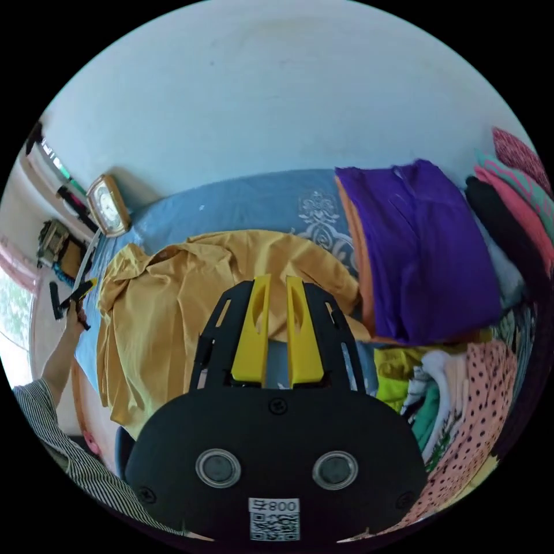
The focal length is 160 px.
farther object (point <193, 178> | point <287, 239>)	point <193, 178>
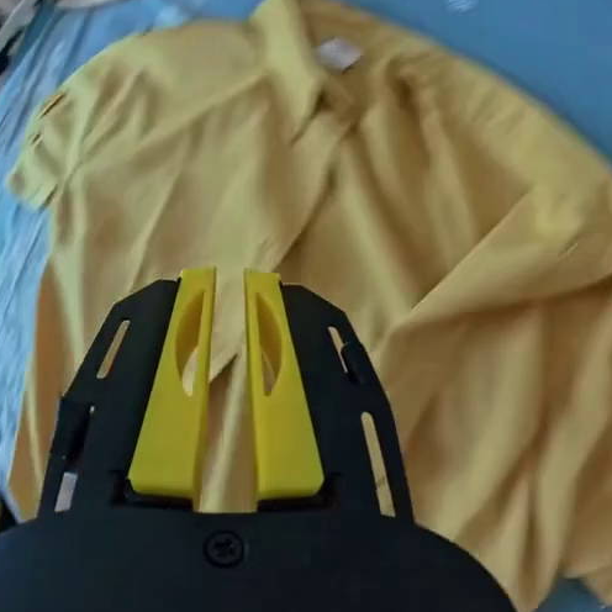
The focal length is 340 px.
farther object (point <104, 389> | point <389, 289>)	point <389, 289>
